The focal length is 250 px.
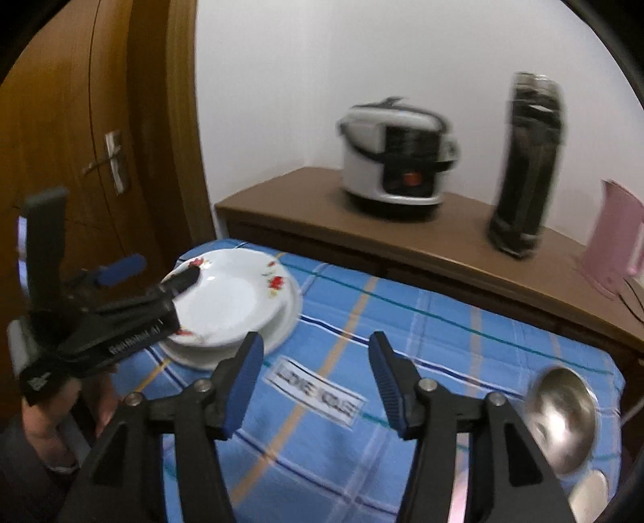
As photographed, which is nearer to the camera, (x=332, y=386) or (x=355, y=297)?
(x=332, y=386)

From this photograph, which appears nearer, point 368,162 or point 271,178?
point 368,162

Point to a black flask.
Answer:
(523, 165)

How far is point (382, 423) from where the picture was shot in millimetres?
195

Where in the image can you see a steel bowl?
(564, 419)

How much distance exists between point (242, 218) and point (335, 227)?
0.667 ft

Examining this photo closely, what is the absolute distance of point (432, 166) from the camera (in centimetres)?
34.8

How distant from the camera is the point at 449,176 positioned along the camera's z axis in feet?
1.927

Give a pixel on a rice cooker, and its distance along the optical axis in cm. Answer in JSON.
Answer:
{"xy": [397, 161], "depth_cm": 34.9}

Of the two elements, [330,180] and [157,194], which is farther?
[330,180]

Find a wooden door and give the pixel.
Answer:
(81,153)

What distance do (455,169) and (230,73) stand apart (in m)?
0.628

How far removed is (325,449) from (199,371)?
15.7 centimetres

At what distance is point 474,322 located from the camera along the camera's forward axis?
286 mm

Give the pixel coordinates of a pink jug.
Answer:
(616,237)

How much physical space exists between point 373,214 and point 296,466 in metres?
0.414

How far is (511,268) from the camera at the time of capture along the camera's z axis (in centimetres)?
31.3

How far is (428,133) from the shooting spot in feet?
1.038

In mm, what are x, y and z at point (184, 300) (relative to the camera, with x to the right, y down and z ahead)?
(-192, 38, 329)

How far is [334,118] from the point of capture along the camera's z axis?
2.128 ft

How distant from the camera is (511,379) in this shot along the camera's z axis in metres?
0.205

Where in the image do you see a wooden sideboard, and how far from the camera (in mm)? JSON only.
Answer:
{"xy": [403, 237], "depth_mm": 381}

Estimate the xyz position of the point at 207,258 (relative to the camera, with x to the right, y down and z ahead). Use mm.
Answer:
(-164, -25, 357)
